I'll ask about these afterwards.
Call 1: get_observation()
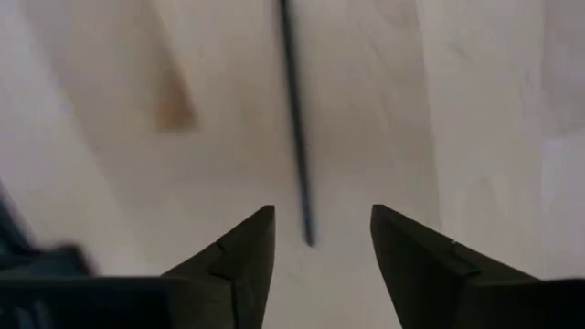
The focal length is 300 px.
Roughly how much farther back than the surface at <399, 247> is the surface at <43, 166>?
about 1.5 inches

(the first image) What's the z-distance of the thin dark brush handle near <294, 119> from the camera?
about 4.9 inches

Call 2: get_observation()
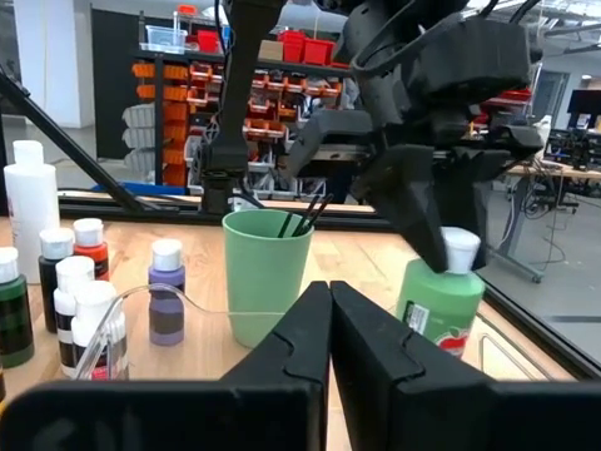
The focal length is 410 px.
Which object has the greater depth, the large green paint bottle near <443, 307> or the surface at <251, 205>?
the surface at <251, 205>

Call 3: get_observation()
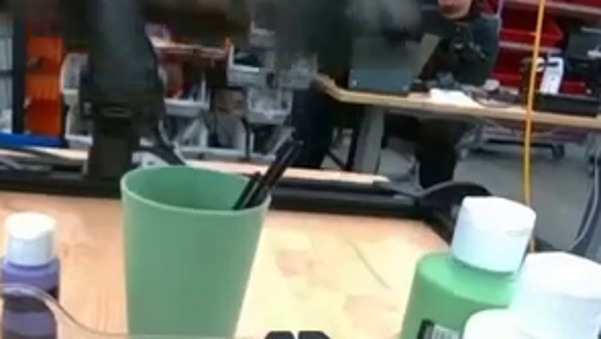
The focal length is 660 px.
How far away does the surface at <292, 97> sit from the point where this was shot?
about 90.6 inches

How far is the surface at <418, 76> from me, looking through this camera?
about 105.8 inches

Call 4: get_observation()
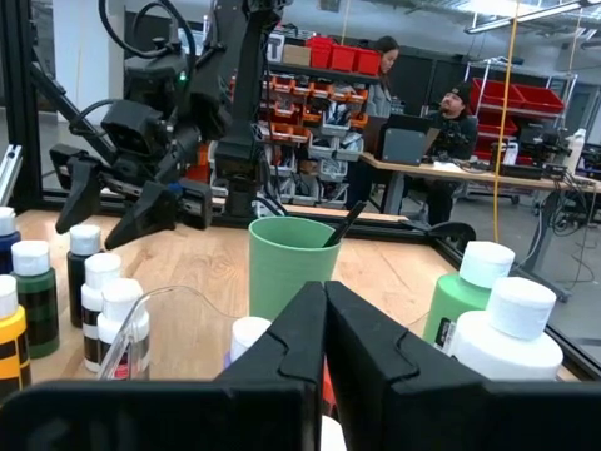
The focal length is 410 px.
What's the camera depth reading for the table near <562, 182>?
about 97.9 inches

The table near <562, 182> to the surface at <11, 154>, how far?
about 108.5 inches

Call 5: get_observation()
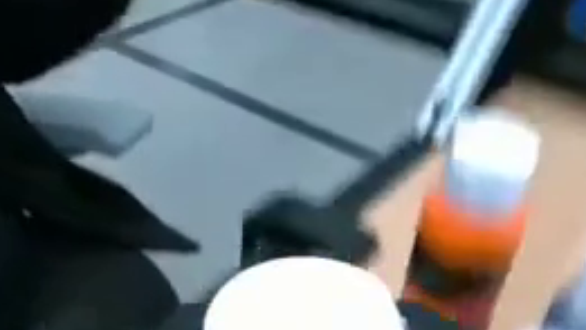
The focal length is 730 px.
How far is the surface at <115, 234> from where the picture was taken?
about 27.9 inches

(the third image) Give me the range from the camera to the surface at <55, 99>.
about 100.9 inches

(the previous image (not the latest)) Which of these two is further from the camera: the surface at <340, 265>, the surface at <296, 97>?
the surface at <296, 97>

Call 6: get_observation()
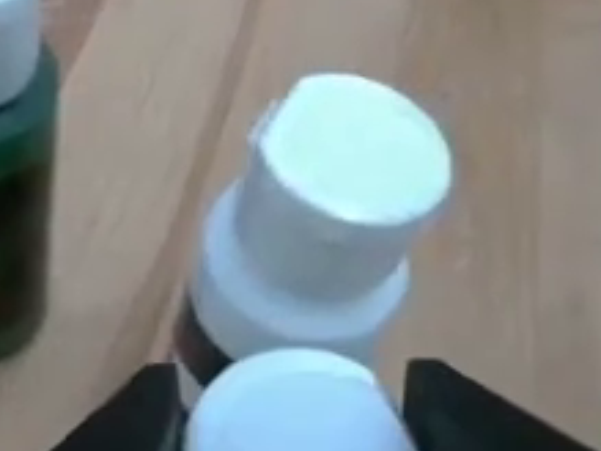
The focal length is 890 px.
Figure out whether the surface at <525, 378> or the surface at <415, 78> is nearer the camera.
the surface at <525, 378>

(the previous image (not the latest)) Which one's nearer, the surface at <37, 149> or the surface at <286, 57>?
the surface at <37, 149>

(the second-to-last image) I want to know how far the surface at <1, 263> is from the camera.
about 23.6 inches

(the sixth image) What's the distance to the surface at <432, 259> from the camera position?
about 8.6 inches

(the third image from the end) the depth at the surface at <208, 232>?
about 26.5 inches

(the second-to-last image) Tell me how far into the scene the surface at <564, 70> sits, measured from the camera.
about 18.8 inches

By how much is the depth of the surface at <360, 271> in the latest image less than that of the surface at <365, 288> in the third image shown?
19.0 inches

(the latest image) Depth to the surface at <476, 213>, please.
about 9.0 inches

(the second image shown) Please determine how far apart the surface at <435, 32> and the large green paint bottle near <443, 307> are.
about 6.6 inches

